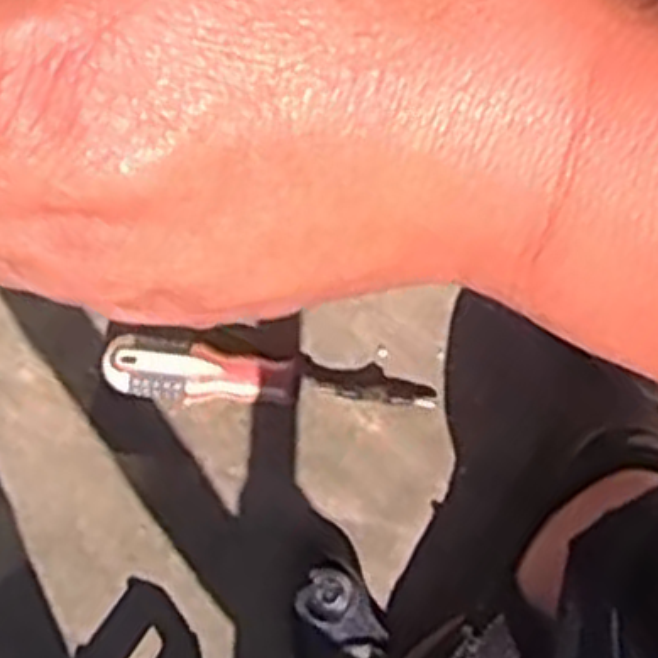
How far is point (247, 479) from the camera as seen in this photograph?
67.6 centimetres

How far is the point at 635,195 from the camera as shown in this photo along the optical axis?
17.3 cm

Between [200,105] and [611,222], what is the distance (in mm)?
64

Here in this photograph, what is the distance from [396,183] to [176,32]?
0.136 ft

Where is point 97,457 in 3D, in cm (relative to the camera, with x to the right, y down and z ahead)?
(-13.5, 7.4, 68.1)

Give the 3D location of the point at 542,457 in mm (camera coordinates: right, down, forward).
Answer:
(117, 70, 655)

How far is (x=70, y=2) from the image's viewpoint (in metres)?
0.158

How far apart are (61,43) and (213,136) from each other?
25 millimetres

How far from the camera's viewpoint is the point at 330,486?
67.5cm

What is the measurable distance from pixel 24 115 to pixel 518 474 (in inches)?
20.78

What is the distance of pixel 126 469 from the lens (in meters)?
0.680

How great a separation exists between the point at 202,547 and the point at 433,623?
0.134 metres

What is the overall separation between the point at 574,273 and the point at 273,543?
1.645ft

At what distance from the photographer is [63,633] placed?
2.128 feet

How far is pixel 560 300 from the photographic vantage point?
19.2cm

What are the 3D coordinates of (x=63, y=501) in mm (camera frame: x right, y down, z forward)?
(-152, 97, 671)

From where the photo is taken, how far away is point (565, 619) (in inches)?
19.87

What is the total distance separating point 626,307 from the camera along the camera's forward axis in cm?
18.6
